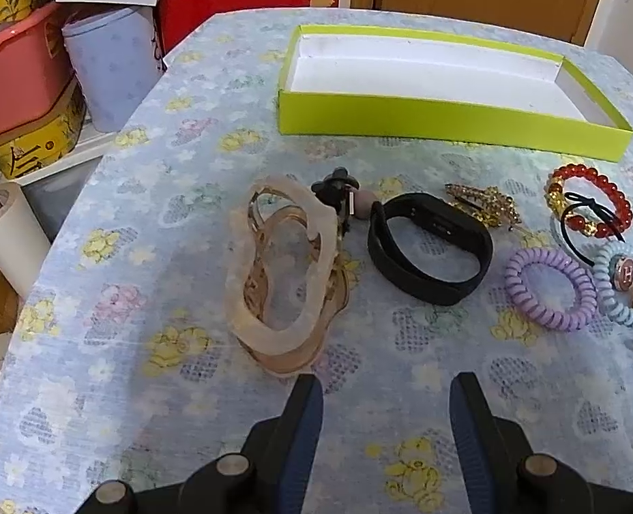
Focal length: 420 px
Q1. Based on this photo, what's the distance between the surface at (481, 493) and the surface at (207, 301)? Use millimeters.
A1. Approximately 152mm.

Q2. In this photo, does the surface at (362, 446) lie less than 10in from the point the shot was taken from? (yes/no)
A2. yes

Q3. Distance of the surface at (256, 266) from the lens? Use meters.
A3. Its depth is about 0.175m.

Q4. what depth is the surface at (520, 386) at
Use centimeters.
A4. It's about 15.9cm away.

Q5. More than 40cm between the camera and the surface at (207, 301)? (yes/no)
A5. no

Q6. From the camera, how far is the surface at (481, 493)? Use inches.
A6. Depth: 2.8in.

